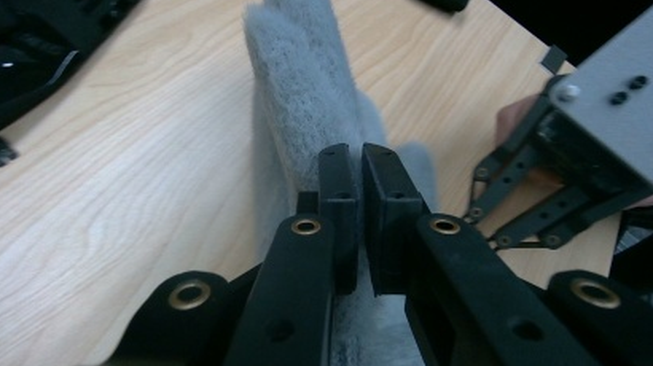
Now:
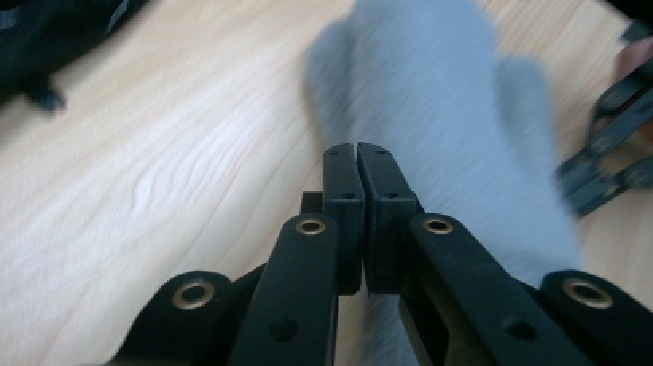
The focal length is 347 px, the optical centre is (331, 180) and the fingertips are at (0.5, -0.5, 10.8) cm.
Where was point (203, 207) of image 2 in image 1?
[154, 245]
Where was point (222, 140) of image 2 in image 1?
[168, 184]
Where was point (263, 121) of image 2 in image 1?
[207, 164]
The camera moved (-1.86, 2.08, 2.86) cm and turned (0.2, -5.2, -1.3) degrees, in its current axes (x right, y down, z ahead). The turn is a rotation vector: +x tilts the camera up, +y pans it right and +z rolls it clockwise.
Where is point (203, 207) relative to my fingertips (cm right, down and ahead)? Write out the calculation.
Same point in image 1: (154, 245)
Lens distortion: small
Corrected for the turn = (154, 245) rotated by (-0.2, 5.2, 1.3) degrees = (191, 240)
Shift in y = 240 − 207 = 33 px
Pixels from centre = 240 − 180 = 60 px
Depth = (focal length × move down − pixels from centre × move ahead) / shift = (347 × 2.08 − 60 × 2.86) / 33 = (721.76 − 171.6) / 33 = 550.16 / 33 = 16.7 cm
Right of the camera = (x − centre x) × depth / focal length = (203 − 331) × 16.7 / 347 = -6.2 cm
Down from the camera = (y − centre y) × depth / focal length = (207 − 180) × 16.7 / 347 = 1.3 cm
From the fingertips = (right, down, depth) − fingertips = (-6.2, 1.3, 16.7) − (0.5, -0.5, 10.8) = (-6.7, 1.8, 5.9) cm
Would closing now pinch that exact spot? no
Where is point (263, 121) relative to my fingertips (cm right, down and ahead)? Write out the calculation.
Same point in image 1: (207, 164)
Lens distortion: small
Corrected for the turn = (207, 164) rotated by (-0.2, 5.2, 1.3) degrees = (242, 163)
Shift in y = 163 − 121 = 42 px
Pixels from centre = 163 − 180 = -17 px
Depth = (focal length × move down − pixels from centre × move ahead) / shift = (347 × 2.08 − (-17) × 2.86) / 42 = (721.76 − (-48.62)) / 42 = 770.38 / 42 = 18.3 cm
Right of the camera = (x − centre x) × depth / focal length = (263 − 331) × 18.3 / 347 = -3.6 cm
Down from the camera = (y − centre y) × depth / focal length = (121 − 180) × 18.3 / 347 = -3.1 cm
From the fingertips = (right, down, depth) − fingertips = (-3.6, -3.1, 18.3) − (0.5, -0.5, 10.8) = (-4.1, -2.6, 7.5) cm
Would closing now pinch that exact spot? no
